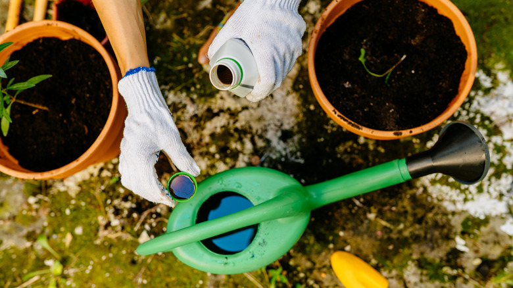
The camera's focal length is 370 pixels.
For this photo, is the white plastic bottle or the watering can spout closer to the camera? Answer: Looks like the white plastic bottle.
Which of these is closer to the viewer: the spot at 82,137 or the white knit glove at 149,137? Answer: The white knit glove at 149,137 is closer to the camera.
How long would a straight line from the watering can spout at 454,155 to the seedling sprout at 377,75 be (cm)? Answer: I get 17.7 cm.
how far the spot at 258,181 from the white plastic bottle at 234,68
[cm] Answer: I'd say 22.3 cm.
